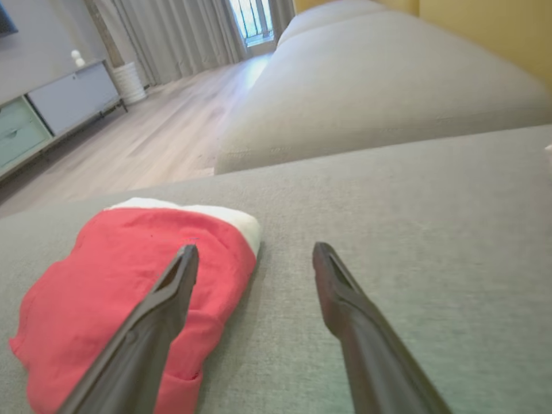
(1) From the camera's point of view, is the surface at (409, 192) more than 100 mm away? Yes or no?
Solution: Yes.
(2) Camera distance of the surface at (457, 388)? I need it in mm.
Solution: Roughly 119 mm.
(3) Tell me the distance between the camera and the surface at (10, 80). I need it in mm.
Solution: Roughly 1951 mm.
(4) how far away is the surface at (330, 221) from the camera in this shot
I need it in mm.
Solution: Roughly 221 mm.
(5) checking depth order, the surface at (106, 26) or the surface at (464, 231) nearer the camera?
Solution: The surface at (464, 231).
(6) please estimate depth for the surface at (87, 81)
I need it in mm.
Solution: Roughly 2277 mm.
